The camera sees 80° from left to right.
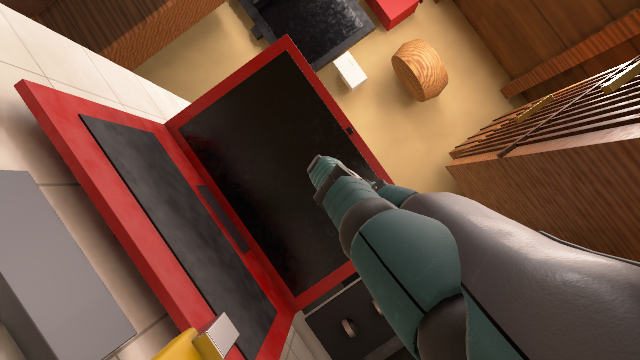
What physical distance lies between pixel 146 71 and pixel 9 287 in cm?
335.2

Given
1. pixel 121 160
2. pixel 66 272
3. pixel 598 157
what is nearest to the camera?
pixel 66 272

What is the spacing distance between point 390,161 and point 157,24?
2091 millimetres

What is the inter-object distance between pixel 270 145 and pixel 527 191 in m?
1.109

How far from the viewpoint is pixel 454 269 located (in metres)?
0.083

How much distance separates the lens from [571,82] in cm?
258.7

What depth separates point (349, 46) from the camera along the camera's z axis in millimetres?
3191

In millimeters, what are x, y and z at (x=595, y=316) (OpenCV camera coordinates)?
(39, 20, 55)

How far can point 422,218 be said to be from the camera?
102 millimetres

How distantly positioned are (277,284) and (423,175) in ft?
7.645

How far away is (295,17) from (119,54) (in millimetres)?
1392

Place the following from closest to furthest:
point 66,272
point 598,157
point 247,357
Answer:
point 66,272, point 247,357, point 598,157

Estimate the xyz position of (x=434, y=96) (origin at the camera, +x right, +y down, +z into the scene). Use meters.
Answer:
(0.903, -0.658, 3.013)

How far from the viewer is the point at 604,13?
203.3cm

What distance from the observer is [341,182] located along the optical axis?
0.139 meters

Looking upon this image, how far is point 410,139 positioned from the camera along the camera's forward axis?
10.671 ft

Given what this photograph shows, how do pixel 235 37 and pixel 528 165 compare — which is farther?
pixel 235 37

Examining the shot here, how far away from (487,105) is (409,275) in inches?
137.29

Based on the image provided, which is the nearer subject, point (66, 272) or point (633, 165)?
point (66, 272)

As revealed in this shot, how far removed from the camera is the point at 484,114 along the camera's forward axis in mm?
3219

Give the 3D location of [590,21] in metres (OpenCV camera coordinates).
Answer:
(1.517, -0.889, 2.143)

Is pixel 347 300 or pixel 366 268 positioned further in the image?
pixel 347 300

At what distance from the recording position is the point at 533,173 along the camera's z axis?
4.729ft
